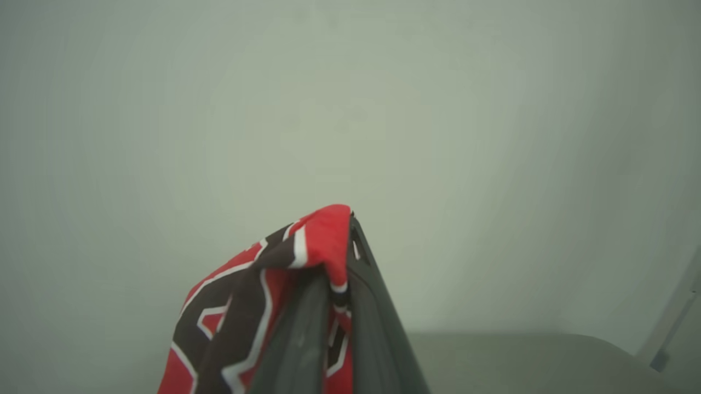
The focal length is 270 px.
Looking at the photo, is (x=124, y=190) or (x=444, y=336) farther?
(x=444, y=336)

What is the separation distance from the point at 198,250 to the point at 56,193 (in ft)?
0.814

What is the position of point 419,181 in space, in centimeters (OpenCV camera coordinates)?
(13.1, -6.7, 50.3)

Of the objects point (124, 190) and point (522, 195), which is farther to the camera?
point (522, 195)

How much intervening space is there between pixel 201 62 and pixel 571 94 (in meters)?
0.618

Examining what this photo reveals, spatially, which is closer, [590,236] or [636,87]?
[636,87]

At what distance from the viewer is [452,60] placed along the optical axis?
1.388 feet

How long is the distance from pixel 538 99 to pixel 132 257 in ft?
2.581

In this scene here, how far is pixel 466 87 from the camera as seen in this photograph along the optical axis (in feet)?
1.445

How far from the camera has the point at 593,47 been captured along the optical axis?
41.8 cm

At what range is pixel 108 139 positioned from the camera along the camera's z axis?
41.4cm

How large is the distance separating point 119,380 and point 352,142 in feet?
2.389

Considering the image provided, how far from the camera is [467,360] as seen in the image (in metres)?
0.512

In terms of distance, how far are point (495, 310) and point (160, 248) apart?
29.01 inches

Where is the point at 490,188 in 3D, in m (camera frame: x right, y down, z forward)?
(0.276, -0.056, 0.520)

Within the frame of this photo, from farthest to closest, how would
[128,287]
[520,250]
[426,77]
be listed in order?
[520,250], [128,287], [426,77]

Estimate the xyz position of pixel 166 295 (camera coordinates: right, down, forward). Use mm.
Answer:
(-364, 155, 516)

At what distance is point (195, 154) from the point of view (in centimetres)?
44.2

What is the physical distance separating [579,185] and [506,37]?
34.5cm

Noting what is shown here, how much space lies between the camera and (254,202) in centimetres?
48.4

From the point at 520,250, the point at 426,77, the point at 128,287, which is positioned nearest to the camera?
the point at 426,77

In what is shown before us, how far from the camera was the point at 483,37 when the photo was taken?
0.412m

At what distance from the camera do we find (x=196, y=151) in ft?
1.447
